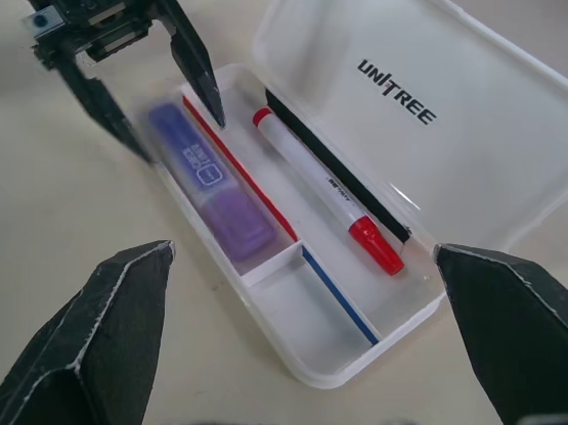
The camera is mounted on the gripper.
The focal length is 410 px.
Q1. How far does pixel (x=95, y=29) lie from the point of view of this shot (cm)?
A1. Roughly 19.2 centimetres

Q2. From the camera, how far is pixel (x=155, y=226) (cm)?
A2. Roughly 22.3 centimetres

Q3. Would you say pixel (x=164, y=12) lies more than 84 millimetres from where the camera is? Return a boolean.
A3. True

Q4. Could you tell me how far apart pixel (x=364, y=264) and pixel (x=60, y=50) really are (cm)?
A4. Roughly 18.1 centimetres

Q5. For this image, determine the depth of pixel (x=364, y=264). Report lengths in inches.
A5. Roughly 8.3 inches

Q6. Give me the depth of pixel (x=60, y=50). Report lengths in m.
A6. Roughly 0.186 metres

